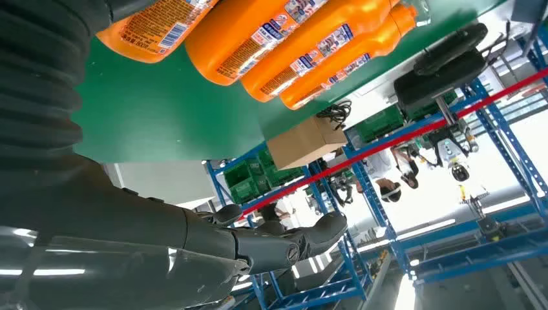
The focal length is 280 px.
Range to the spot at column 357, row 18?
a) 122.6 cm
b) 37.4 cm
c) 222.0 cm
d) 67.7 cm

b

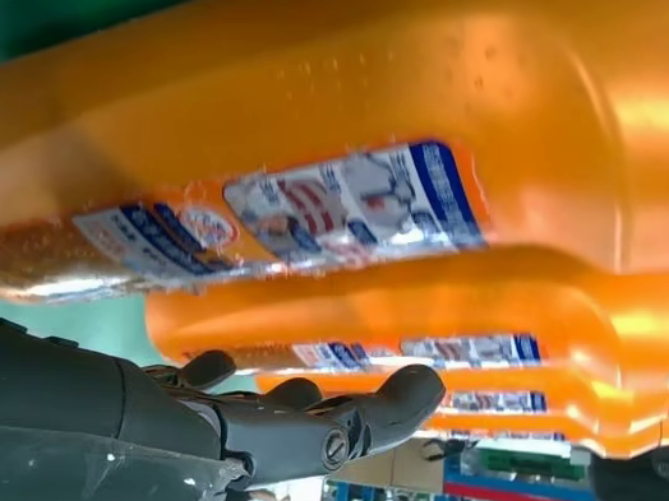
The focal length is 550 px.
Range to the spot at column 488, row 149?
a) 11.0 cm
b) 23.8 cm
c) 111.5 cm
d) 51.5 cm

a

